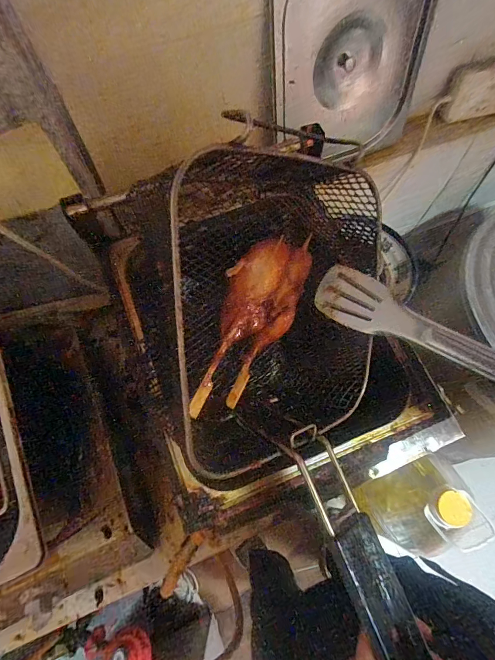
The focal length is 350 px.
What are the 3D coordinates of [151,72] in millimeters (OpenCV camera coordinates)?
(-137, -366, 502)

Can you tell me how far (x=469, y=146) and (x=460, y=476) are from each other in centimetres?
91.0

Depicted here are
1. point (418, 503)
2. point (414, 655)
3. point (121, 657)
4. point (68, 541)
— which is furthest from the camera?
point (418, 503)

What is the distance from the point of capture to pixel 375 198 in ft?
0.934

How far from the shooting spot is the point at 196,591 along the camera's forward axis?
1.196 metres

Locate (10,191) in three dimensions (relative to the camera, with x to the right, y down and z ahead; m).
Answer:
(-0.296, -0.173, 0.441)

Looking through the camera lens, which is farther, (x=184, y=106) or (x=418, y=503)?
(x=418, y=503)

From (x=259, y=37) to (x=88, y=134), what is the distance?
284 millimetres

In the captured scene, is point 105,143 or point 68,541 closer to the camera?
point 68,541

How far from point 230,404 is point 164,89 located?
482 mm

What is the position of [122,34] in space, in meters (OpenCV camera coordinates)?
(-0.163, -0.387, 0.461)

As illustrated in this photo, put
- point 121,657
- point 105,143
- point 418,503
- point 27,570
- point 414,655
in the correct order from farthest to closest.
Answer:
1. point 418,503
2. point 121,657
3. point 105,143
4. point 27,570
5. point 414,655

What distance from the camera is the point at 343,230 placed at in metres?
0.314

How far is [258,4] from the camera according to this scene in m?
0.469

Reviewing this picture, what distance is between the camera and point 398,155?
72.2cm

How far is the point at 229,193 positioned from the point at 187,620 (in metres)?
1.369

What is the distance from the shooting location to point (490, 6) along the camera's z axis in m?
0.632

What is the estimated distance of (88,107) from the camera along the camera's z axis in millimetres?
498

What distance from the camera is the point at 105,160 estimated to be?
0.553m

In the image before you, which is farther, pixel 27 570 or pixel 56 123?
pixel 56 123

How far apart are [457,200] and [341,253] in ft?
2.673

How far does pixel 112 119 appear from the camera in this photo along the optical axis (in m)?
0.523

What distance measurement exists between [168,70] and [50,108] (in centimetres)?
19.2
